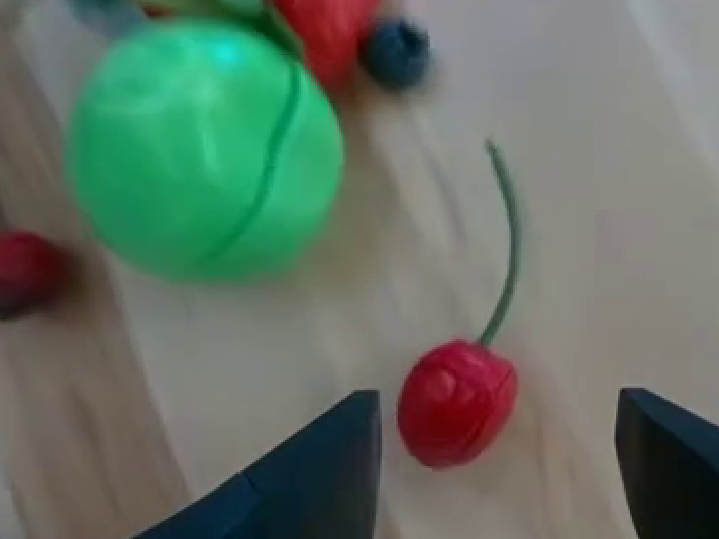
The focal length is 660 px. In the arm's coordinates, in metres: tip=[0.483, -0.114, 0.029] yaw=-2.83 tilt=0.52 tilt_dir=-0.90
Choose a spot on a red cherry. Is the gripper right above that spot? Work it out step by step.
Red cherry: pixel (457, 402)
Where the gripper would land: (512, 413)
Gap right in the picture ~ -0.010 m
Gap up in the picture ~ 0.002 m
Picture right, in the arm's axes = (cos(yaw), sin(yaw)) = (cos(-2.83), sin(-2.83)) = (-0.952, -0.307)
Picture up, in the arm's axes = (-sin(yaw), cos(yaw)) = (0.307, -0.952)
Move = gap right * picture right + gap up * picture up = -0.010 * (-0.952, -0.307) + 0.002 * (0.307, -0.952) = (0.010, 0.001) m
Target = tip + move = (0.483, -0.114) + (0.010, 0.001) = (0.493, -0.113) m
Length of the move = sqrt(0.010**2 + 0.001**2) = 0.010 m
Lined up (within 0.02 m)? 0.010 < 0.02, so yes
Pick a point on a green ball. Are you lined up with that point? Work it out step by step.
Green ball: pixel (207, 146)
Where the gripper would land: (512, 413)
Gap right in the picture ~ -0.049 m
Gap up in the picture ~ 0.045 m
Picture right, in the arm's axes = (cos(yaw), sin(yaw)) = (cos(-2.83), sin(-2.83)) = (-0.952, -0.307)
Picture up, in the arm's axes = (-sin(yaw), cos(yaw)) = (0.307, -0.952)
Move = gap right * picture right + gap up * picture up = -0.049 * (-0.952, -0.307) + 0.045 * (0.307, -0.952) = (0.060, -0.028) m
Target = tip + move = (0.483, -0.114) + (0.060, -0.028) = (0.543, -0.142) m
Length of the move = sqrt(0.060**2 + (-0.028)**2) = 0.066 m
Lined up (within 0.02 m)? 0.066 >= 0.02, so no
